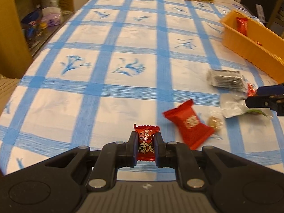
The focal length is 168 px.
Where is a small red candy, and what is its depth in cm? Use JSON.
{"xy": [145, 132], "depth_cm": 14.0}
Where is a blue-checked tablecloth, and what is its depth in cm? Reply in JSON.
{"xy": [111, 64], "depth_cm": 31.3}
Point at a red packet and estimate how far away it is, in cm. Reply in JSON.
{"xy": [188, 125], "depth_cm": 22.0}
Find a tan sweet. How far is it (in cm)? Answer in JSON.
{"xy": [215, 123], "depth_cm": 24.3}
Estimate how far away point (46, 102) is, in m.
0.244
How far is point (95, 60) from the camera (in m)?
0.316
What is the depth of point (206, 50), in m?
0.383
